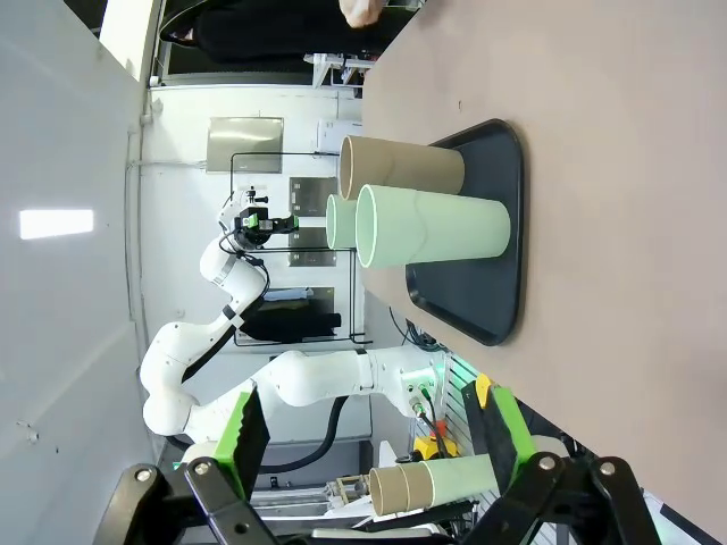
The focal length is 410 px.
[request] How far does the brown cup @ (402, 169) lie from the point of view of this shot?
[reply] 50 centimetres.
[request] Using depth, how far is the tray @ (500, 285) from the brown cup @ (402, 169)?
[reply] 19 centimetres.
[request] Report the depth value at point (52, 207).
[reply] 211 centimetres.
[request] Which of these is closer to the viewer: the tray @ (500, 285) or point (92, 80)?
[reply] The tray @ (500, 285).
